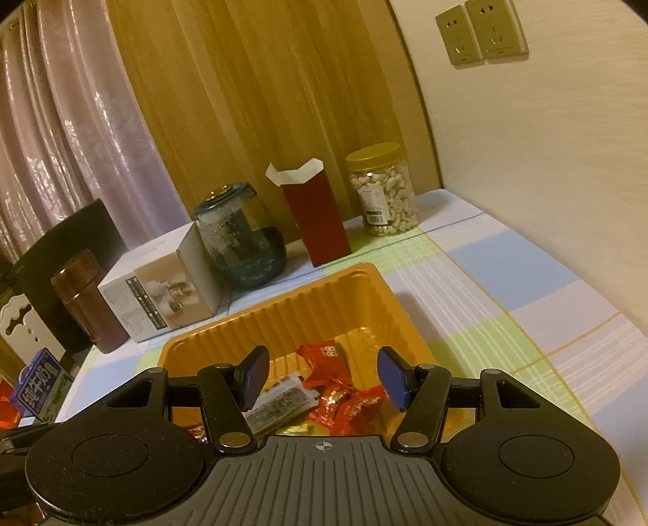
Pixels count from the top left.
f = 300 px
From the viewpoint of this photo, the point at (126, 58) is 363 millimetres away.
The distance from the camera to the point at (521, 285) is 300 millimetres.
The camera sees the point at (558, 286) at a depth of 273 millimetres.
From the camera's viewpoint, the closer of the point at (563, 294) and the point at (137, 142) is the point at (563, 294).
A straight line from the point at (558, 286) to the point at (563, 294) would be 15 millimetres long.
